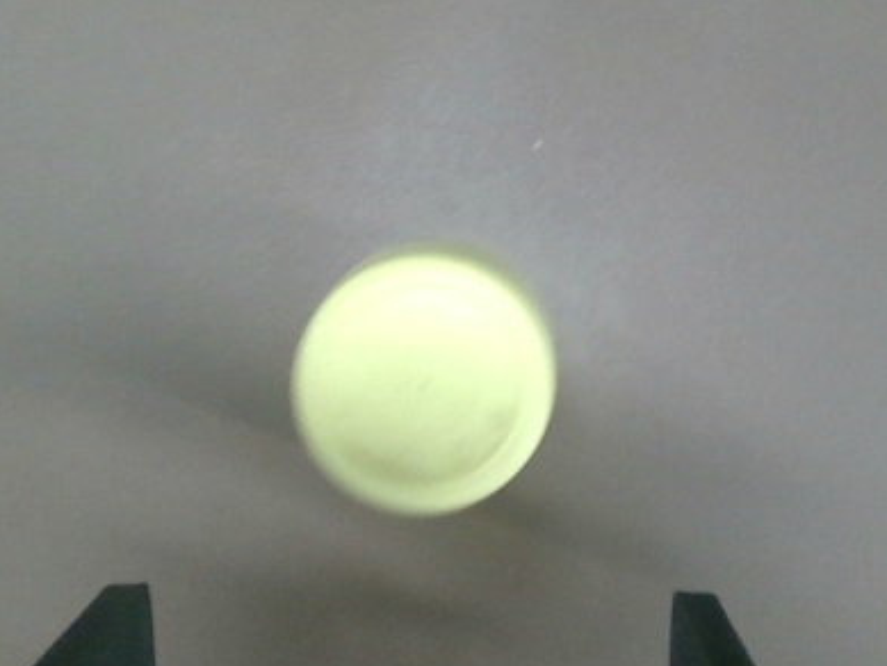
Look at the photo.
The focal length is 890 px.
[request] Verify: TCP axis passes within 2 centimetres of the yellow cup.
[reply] No
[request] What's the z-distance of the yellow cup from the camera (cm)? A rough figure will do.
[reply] Roughly 19 centimetres
